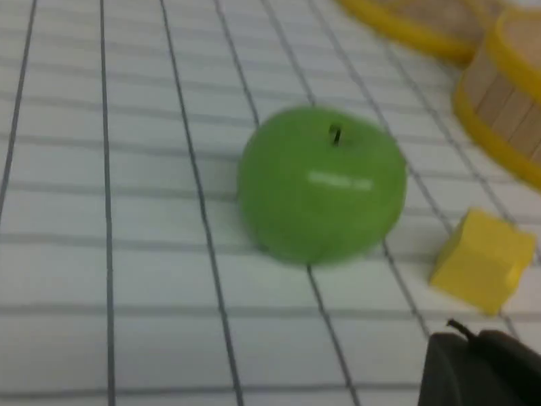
### How far does the camera sit from pixel [284, 237]? Reply in plain English.
10.7 inches, roughly.

### Is it pixel [89, 386] or pixel [539, 261] that's closer to the camera? Reply in plain English.
Pretty sure it's pixel [89, 386].

### Does pixel [109, 405] appear deeper in the image than pixel [95, 282]? (Y/N)
N

### Tell me how far into the scene pixel [533, 315] sits, measured from the camera. Reply in plain English.
Looks like 12.5 inches.

### Let me know the depth of pixel [182, 318]. Reply in plain English.
Around 9.9 inches.

